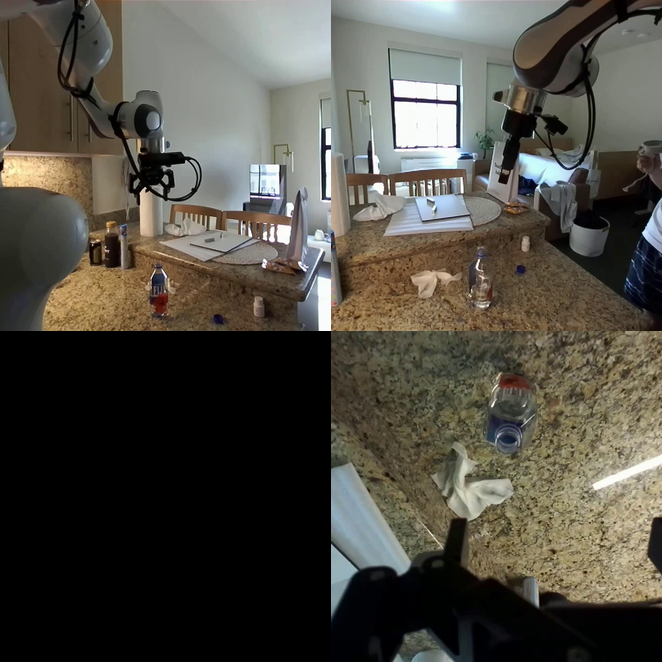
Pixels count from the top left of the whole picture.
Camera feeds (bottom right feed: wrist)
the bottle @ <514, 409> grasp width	7.0cm
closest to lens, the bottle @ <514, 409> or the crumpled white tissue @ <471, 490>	The bottle
